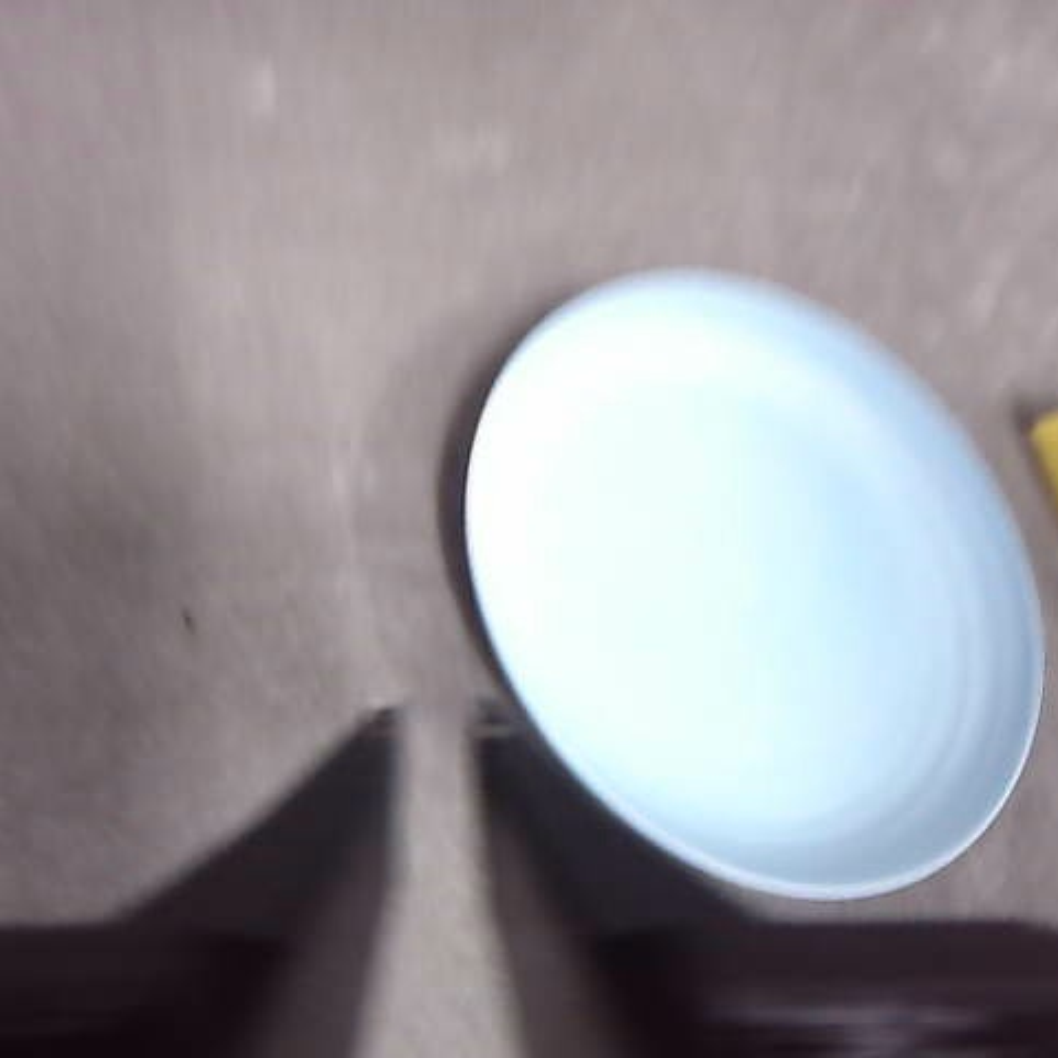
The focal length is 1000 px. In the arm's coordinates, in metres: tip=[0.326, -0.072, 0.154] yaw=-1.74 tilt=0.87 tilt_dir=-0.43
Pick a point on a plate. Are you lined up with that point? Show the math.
Plate: pixel (752, 571)
Going straight down, the gripper lands at: (273, 882)
Error right in the image ≈ 0.151 m
Error up in the image ≈ 0.103 m
Image right, in the arm's axes = (cos(yaw), sin(yaw)) = (cos(-1.74), sin(-1.74)) = (-0.168, -0.986)
Image up, in the arm's axes = (-sin(yaw), cos(yaw)) = (0.986, -0.168)
Move = error right * image right + error up * image up = 0.151 * (-0.168, -0.986) + 0.103 * (0.986, -0.168) = (0.076, -0.166) m
Target = tip + move = (0.326, -0.072) + (0.076, -0.166) = (0.402, -0.238) m
Distance to move = sqrt(0.076^2 + (-0.166)^2) = 0.183 m
Lined up (within 0.02 m)? 0.183 >= 0.02, so no
